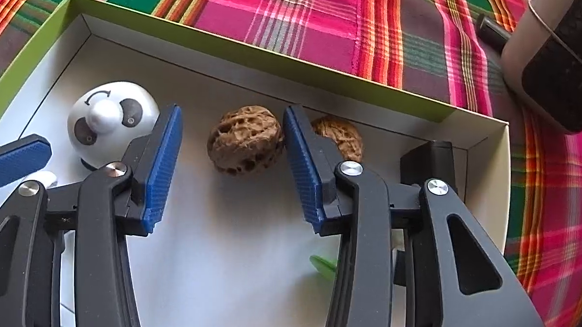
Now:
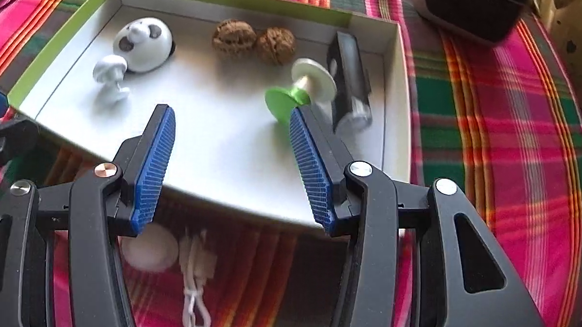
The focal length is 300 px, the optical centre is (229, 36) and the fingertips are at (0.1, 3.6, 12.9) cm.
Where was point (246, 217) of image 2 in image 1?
out of view
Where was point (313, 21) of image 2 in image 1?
[390, 108]
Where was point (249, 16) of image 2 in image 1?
[285, 87]
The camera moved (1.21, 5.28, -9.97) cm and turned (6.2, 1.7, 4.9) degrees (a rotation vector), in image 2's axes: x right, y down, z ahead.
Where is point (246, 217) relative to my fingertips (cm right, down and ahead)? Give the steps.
Match in image 1: out of view, so can't triangulate
Estimated depth ≈ 12.5 cm
Right of the camera ≈ 0.8 cm
Down from the camera ≈ 8.7 cm
Offset = (right, down, depth) - fingertips = (0.8, 8.7, 12.5) - (0.1, 3.6, 12.9) = (0.7, 5.1, -0.4) cm
Between the fingers? no
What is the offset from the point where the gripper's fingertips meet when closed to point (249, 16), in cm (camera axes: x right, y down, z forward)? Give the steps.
Match in image 1: (285, 87)
Lens distortion: small
Without the rotation = (285, 87) rotated by (-6.2, -1.7, -4.9) degrees = (283, 116)
Disparity in y = 116 - 16 = 100 px
Pixels from centre = 116 - 36 = 80 px
Depth = (focal length × move down - pixels from centre × move ahead) / disparity = (300 × 5.28 - 80 × (-9.97)) / 100 = (1584 - (-797.6)) / 100 = 2381.6 / 100 = 23.8 cm
Right of the camera = (x - centre x) × depth / focal length = (249 - 229) × 23.8 / 300 = 1.6 cm
Down from the camera = (y - centre y) × depth / focal length = (16 - 36) × 23.8 / 300 = -1.6 cm
Offset = (right, down, depth) - fingertips = (1.6, -1.6, 23.8) - (0.1, 3.6, 12.9) = (1.5, -5.2, 10.9) cm
Between the fingers? no
